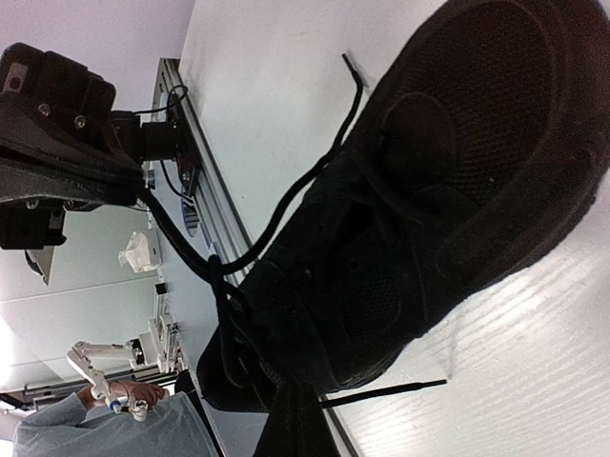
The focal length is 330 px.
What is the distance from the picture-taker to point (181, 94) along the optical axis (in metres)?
0.51

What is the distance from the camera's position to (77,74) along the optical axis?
0.438 feet

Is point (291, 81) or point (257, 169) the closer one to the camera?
point (291, 81)

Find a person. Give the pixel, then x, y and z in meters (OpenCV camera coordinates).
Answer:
[87, 423], at (-0.653, 0.601, 0.749)

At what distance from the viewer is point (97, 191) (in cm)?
9.6

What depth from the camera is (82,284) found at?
62.30 inches

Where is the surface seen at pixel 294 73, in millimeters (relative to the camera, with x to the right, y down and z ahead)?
(-3, -129, 252)

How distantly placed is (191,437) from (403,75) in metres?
1.05

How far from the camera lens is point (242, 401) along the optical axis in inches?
6.77

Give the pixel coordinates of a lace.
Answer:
[186, 249]

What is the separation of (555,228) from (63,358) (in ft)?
10.04

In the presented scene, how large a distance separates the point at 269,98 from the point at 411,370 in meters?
0.26

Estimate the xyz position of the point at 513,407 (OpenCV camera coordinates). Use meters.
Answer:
(0.114, 0.095, 0.131)

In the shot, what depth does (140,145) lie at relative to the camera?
0.45 m

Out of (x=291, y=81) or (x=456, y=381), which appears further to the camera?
(x=291, y=81)

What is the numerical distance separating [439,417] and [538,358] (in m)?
0.08

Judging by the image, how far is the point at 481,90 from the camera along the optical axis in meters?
0.07

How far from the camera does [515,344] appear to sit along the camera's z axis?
132 millimetres

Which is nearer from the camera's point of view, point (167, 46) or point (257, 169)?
point (257, 169)
